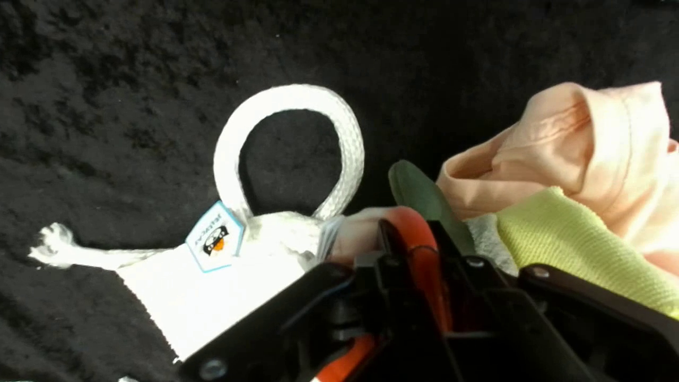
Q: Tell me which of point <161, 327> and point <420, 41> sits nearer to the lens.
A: point <420, 41>
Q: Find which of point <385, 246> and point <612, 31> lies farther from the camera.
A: point <612, 31>
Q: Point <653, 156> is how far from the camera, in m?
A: 0.181 meters
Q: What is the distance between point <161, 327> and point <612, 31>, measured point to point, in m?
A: 0.327 meters
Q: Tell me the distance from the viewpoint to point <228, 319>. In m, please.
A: 0.266 meters
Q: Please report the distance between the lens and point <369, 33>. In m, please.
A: 0.214 meters
